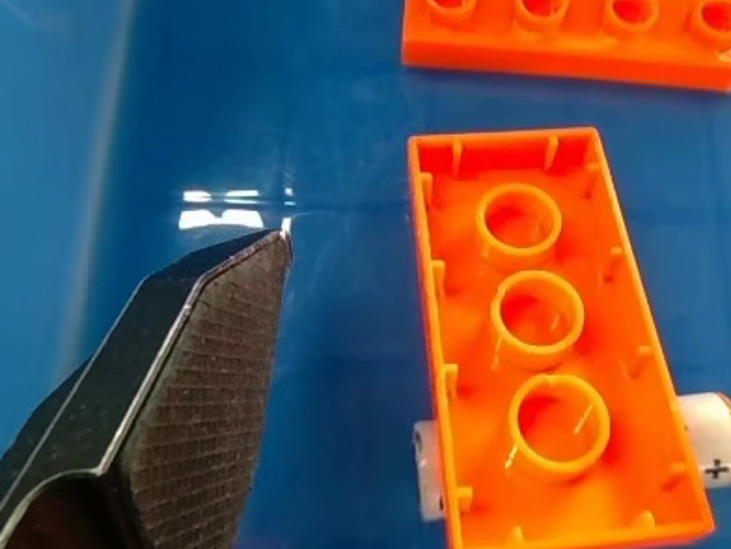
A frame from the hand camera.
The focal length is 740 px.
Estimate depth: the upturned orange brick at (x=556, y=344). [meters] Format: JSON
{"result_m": 0.107}
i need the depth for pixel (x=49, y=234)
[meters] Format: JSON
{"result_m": 0.123}
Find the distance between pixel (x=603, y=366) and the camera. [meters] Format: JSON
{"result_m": 0.112}
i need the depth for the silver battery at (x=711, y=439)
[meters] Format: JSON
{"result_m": 0.114}
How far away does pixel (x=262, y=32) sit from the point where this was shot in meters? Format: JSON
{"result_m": 0.147}
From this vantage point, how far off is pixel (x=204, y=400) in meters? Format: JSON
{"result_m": 0.075}
